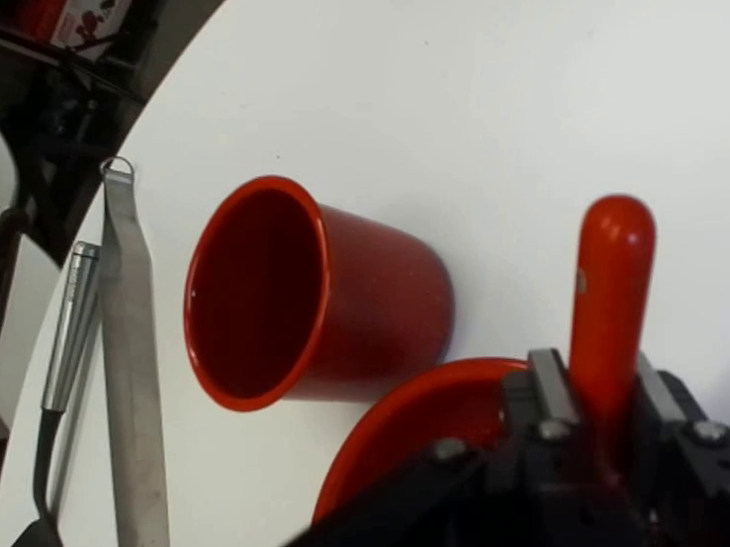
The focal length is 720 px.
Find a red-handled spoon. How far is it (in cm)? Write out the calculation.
Position in the image: (614, 282)
Opposite edges: (571, 327), (640, 334)
Size in pixels = √((640 - 571)² + (334 - 327)²) = 69 px
True size ≈ 1.3 cm
Depth = focal length · true size / size in pixels = 720 · 1.3 / 69 = 13.6 cm
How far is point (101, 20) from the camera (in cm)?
231.3
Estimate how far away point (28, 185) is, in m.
1.691
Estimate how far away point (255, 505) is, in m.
0.399
